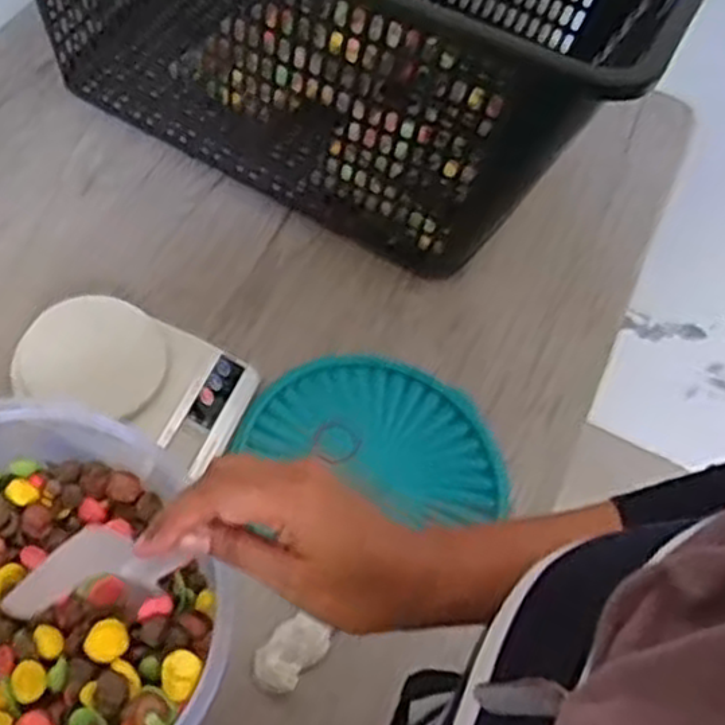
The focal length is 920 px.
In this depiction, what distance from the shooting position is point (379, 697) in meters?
0.659

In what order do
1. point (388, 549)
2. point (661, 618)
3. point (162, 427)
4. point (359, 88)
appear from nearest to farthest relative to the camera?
point (661, 618)
point (388, 549)
point (359, 88)
point (162, 427)

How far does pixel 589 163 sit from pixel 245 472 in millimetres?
622

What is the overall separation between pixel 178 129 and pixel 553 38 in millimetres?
403

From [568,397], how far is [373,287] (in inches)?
7.29

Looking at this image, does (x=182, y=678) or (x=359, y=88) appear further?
(x=359, y=88)

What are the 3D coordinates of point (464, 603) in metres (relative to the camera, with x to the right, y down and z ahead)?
(0.044, 0.112, 0.473)

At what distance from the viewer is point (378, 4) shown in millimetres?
572

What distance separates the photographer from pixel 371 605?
1.502ft

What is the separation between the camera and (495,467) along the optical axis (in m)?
0.774

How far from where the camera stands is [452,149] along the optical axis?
2.239ft

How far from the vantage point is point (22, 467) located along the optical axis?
0.551m

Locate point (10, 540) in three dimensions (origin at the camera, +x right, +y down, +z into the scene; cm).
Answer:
(-20.8, 10.4, 53.1)

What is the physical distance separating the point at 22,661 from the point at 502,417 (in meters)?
0.460

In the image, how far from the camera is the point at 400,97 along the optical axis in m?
0.650

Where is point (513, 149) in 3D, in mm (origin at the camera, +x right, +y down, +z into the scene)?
(102, -151, 664)

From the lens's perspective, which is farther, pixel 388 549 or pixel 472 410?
pixel 472 410

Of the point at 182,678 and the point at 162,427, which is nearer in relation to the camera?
the point at 182,678

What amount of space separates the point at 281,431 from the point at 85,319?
7.15 inches

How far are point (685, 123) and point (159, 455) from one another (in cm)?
71.2

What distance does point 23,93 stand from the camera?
873 mm

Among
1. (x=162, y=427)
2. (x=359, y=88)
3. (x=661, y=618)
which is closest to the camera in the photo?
(x=661, y=618)

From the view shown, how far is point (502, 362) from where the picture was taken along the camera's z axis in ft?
2.704
